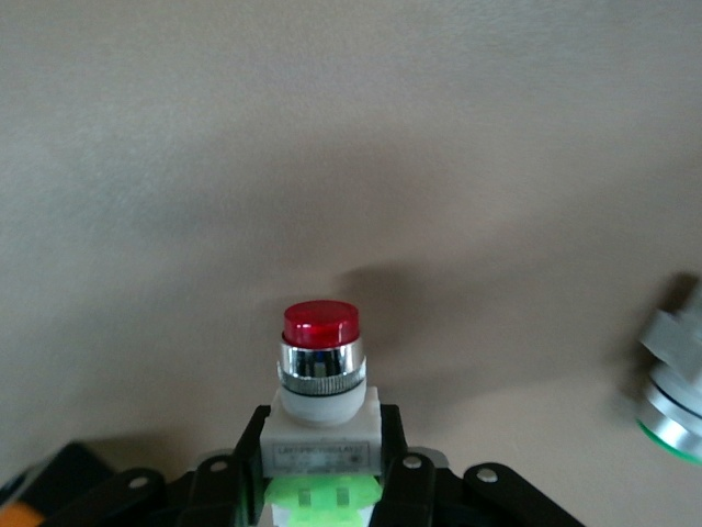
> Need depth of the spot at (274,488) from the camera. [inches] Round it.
5 in
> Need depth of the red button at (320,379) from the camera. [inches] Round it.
5 in
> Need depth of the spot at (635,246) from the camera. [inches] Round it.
6 in
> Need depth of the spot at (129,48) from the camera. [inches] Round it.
5 in
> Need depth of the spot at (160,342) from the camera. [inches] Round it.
6 in
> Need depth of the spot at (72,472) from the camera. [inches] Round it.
7 in
